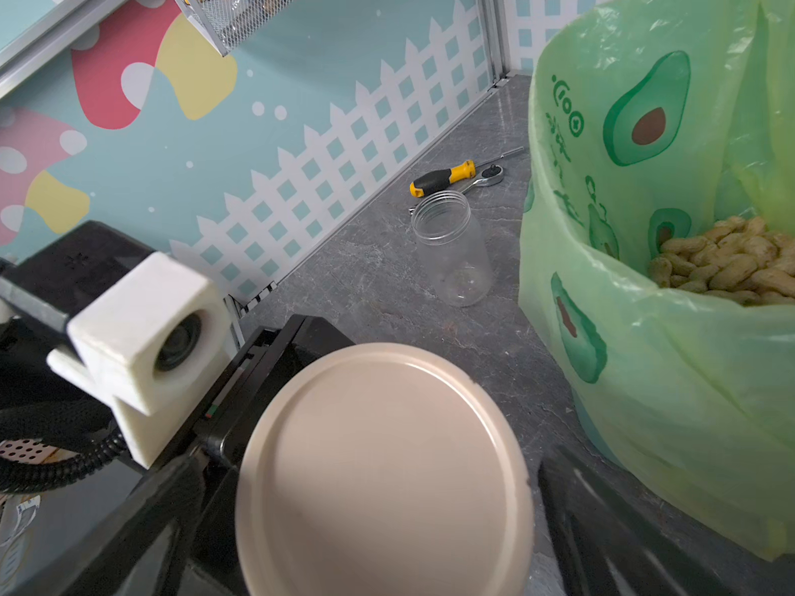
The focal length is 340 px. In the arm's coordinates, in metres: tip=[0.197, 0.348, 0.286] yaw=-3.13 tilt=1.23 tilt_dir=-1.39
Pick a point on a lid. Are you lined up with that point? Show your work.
Lid: at (384, 469)
Where the gripper would land if lowered straight down: (368, 485)
Offset right in the image ≈ 0.005 m
Offset up in the image ≈ 0.005 m
Image right, in the arm's axes = (cos(yaw), sin(yaw)) = (cos(-3.13), sin(-3.13)) = (-1.000, -0.012)
Image up, in the arm's axes = (-sin(yaw), cos(yaw)) = (0.012, -1.000)
Move = offset right × image right + offset up × image up = 0.005 × (-1.000, -0.012) + 0.005 × (0.012, -1.000) = (-0.005, -0.005) m
Goal = tip + move = (0.197, 0.348) + (-0.005, -0.005) = (0.192, 0.343) m
Length of the move = √((-0.005)² + (-0.005)²) = 0.007 m
Lined up (within 0.02 m)? 0.007 < 0.02, so yes
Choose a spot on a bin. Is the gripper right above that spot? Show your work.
Bin: at (692, 401)
Where the gripper would land if lowered straight down: (368, 485)
Offset right in the image ≈ 0.102 m
Offset up in the image ≈ 0.029 m
Image right, in the arm's axes = (cos(yaw), sin(yaw)) = (cos(-3.13), sin(-3.13)) = (-1.000, -0.012)
Image up, in the arm's axes = (-sin(yaw), cos(yaw)) = (0.012, -1.000)
Move = offset right × image right + offset up × image up = 0.102 × (-1.000, -0.012) + 0.029 × (0.012, -1.000) = (-0.102, -0.030) m
Goal = tip + move = (0.197, 0.348) + (-0.102, -0.030) = (0.095, 0.318) m
Length of the move = √((-0.102)² + (-0.030)²) = 0.106 m
Lined up (within 0.02 m)? 0.106 ≥ 0.02, so no
